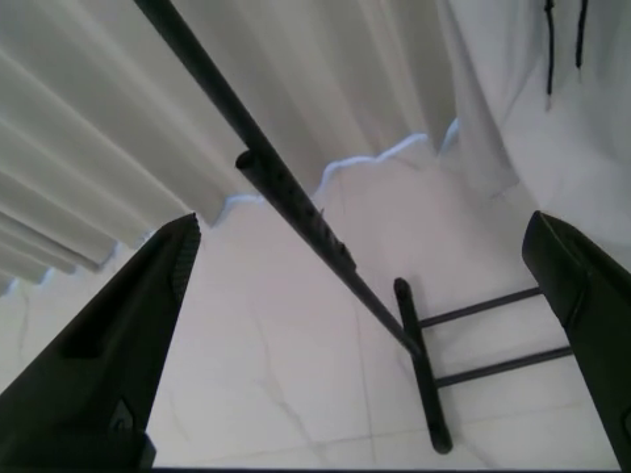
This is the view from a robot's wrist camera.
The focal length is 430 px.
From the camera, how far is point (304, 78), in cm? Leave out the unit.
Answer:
112.5
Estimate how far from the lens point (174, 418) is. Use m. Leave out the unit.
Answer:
1.183
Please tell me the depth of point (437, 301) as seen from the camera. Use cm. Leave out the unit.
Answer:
104.0
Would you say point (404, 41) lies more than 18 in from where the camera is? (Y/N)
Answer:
Y
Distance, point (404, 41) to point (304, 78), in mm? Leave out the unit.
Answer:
271
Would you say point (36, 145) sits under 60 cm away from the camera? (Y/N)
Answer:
N
